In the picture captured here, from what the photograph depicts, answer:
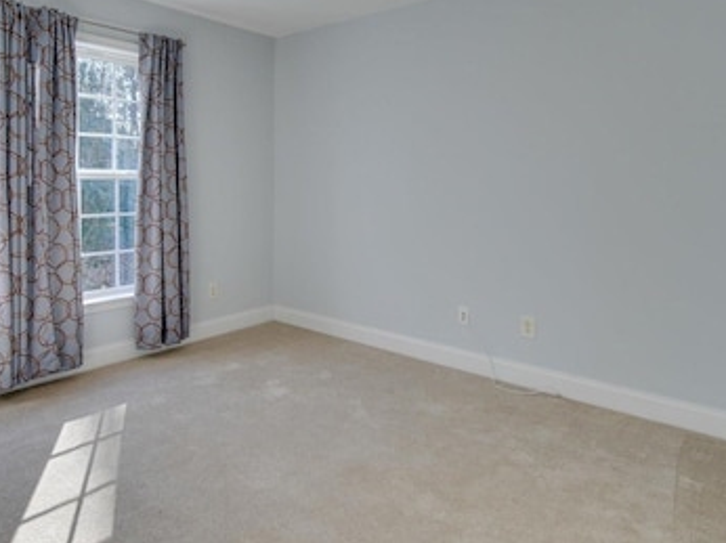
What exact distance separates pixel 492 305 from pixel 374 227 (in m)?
1.05

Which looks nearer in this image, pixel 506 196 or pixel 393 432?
pixel 393 432

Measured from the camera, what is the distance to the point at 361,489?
2393 millimetres

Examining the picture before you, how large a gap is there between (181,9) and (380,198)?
207 cm

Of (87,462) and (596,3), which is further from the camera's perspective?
(596,3)

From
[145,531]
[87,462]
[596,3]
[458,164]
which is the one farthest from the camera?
[458,164]

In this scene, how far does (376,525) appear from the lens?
2.17 m

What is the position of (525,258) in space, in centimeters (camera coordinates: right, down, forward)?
(98, -11, 349)

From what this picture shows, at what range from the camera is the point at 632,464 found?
2703 millimetres

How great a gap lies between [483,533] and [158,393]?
1989mm

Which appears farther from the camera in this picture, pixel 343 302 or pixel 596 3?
pixel 343 302

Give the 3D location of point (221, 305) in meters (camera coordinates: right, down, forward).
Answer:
(-1.19, 0.25, 4.50)

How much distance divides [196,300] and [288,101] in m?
1.85

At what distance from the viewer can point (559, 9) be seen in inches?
123

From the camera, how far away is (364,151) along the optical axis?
4129 mm

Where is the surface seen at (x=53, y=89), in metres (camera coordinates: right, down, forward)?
(-1.91, -1.13, 3.05)

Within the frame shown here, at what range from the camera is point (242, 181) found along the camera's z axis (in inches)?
177

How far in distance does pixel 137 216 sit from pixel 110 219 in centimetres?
20

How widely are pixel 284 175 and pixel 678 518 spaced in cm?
349

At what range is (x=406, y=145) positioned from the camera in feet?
12.8

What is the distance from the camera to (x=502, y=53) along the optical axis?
11.1 ft

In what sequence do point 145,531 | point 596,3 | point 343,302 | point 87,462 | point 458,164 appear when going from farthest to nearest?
point 343,302 > point 458,164 > point 596,3 > point 87,462 > point 145,531

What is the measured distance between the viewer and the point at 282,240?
15.7 feet
